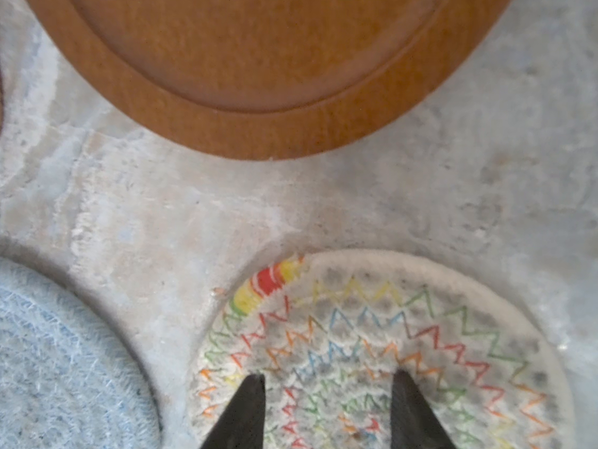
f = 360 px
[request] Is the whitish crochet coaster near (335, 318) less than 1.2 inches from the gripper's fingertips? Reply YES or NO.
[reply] YES
